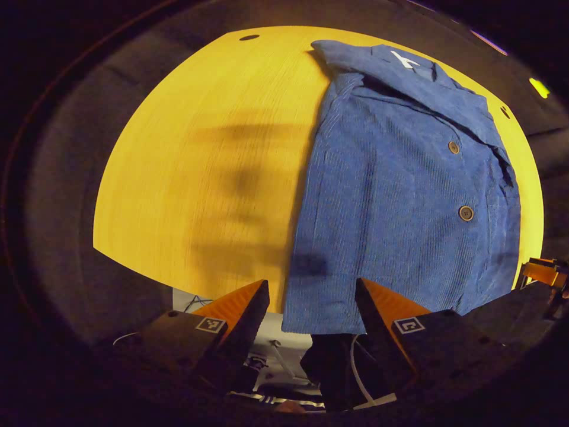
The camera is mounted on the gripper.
Checking: how far is the spot at pixel <293, 133> from my camera right now in meters?
Answer: 0.229
Can you tell how far the spot at pixel <444, 312> is from the camera in meters?
Answer: 0.061
From where the camera is, is the spot at pixel <284, 259> the more distant one compared to the spot at pixel <208, 93>?
Answer: no
How far from the camera would you say the spot at pixel <248, 199> is in meters?
Answer: 0.224
Quick one: depth of the spot at pixel <349, 149> in meters?
Answer: 0.210
What depth does the camera see the spot at pixel <283, 260> at in meters?
Answer: 0.208
Estimate how far the spot at pixel <208, 93> lies from the spot at pixel <293, 133> in the physical scene. (in meters)
Answer: 0.202
